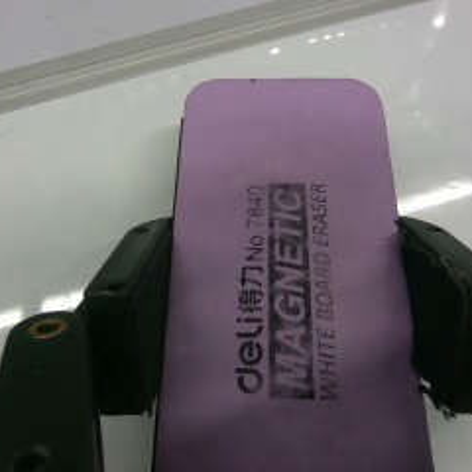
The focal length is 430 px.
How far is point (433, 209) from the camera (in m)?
0.13
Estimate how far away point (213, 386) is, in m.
0.08
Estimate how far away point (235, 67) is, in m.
0.15
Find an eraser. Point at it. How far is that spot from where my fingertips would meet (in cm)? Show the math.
Where the fingertips would meet: at (278, 264), depth: about 11.4 cm
Eraser: at (292, 398), depth: about 7.6 cm
Ahead = object depth - fingertip depth = 7.6 - 11.4 = -3.8 cm
Right of the fingertips: about -0.1 cm
Down from the fingertips: about 2.1 cm
Total distance = sqrt(ahead^2 + right^2 + down^2) = sqrt((-3.8)^2 + (-0.1)^2 + 2.1^2) = 4.3 cm
